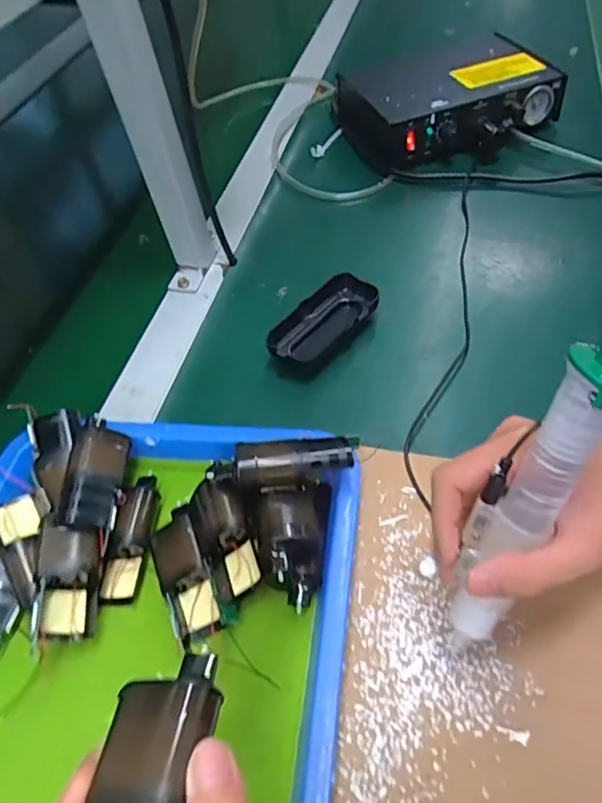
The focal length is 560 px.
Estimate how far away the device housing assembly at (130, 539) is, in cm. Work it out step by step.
Endpoints: (147, 475), (114, 605)
Actual span ~ 9.1 cm
Apparent span = sqrt((147 - 114)**2 + (605 - 475)**2) = 134 px
Depth = focal length * actual span / apparent span = 560 * 9.1 / 134 = 38.0 cm
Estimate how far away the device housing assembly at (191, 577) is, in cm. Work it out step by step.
Endpoints: (172, 511), (213, 633)
Actual span ~ 8.3 cm
Apparent span = sqrt((213 - 172)**2 + (633 - 511)**2) = 129 px
Depth = focal length * actual span / apparent span = 560 * 8.3 / 129 = 36.0 cm
